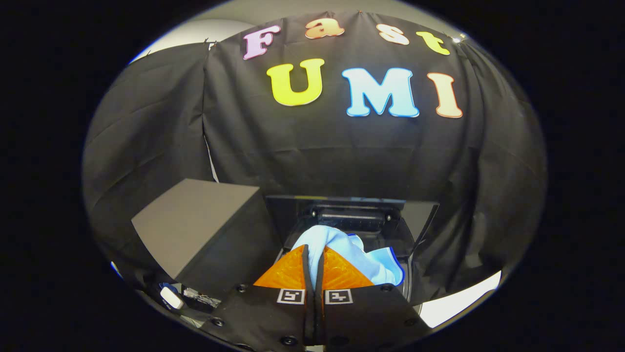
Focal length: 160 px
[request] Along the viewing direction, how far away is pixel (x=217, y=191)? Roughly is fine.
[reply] That's 0.37 m.
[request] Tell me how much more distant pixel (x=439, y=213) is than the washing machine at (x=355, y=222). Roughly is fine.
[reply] That's about 0.51 m.
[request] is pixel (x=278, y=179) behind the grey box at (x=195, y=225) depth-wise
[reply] Yep.
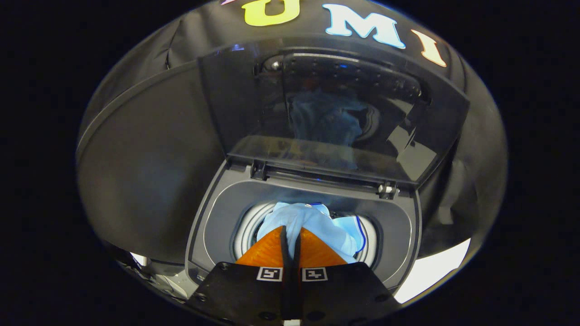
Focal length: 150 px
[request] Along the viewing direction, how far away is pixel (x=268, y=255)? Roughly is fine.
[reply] That's 0.09 m.
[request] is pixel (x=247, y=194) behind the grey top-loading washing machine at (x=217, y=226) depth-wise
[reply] Yep.
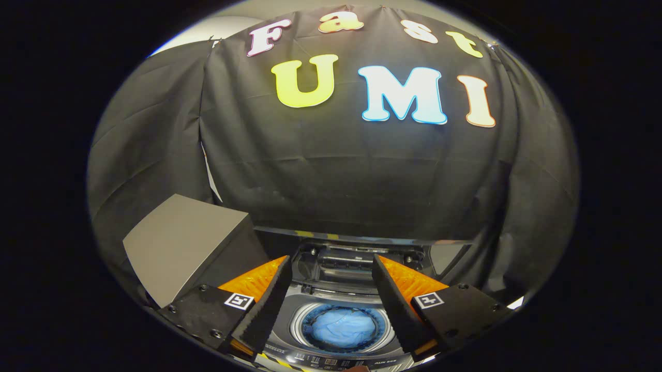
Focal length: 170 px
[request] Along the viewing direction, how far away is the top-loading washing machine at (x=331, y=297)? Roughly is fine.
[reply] That's 0.34 m.
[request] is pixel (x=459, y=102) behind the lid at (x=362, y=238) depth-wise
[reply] Yep.
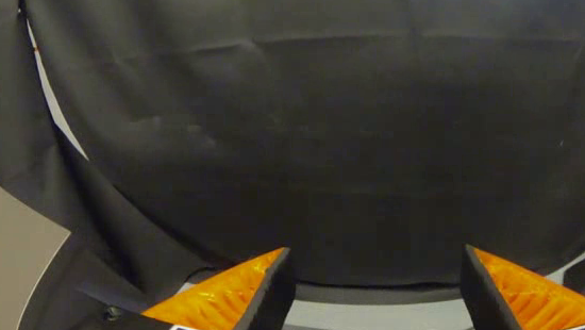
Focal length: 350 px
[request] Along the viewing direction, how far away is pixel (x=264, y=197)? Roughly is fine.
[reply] That's 0.88 m.
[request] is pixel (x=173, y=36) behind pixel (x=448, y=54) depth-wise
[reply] Yep.
